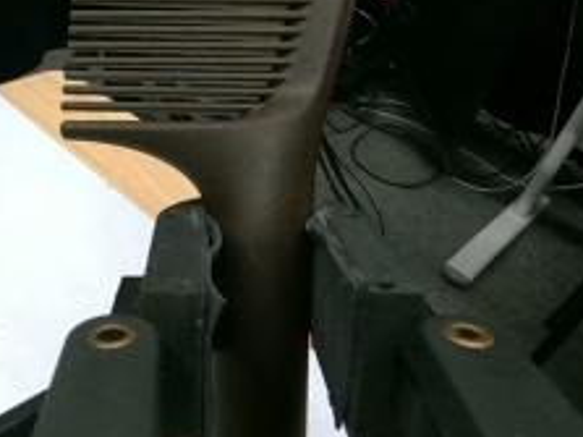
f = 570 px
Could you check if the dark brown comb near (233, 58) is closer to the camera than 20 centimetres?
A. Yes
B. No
A.
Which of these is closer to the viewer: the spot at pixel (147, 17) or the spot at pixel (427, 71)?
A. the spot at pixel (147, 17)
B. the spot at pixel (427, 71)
A.
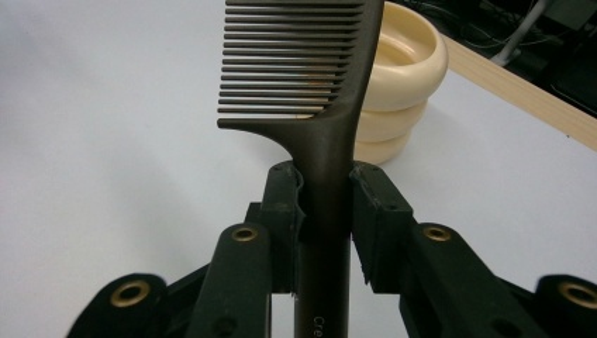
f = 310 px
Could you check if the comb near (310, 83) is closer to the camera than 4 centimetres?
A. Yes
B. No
B.
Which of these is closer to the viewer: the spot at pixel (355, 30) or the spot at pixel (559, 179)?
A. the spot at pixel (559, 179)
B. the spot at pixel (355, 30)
B.
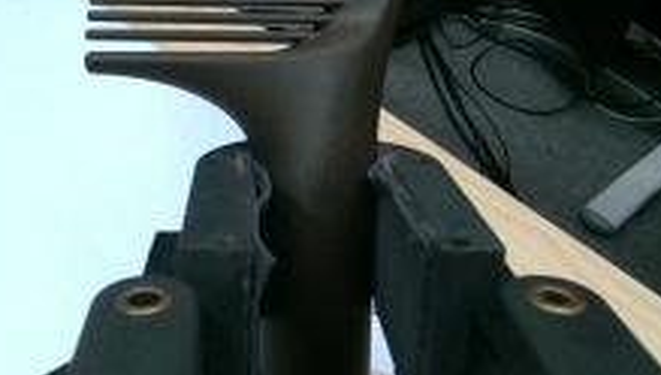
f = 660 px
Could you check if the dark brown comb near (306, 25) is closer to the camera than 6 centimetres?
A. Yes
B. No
B.
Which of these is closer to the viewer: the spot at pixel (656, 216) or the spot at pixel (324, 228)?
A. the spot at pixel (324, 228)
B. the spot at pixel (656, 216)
A.
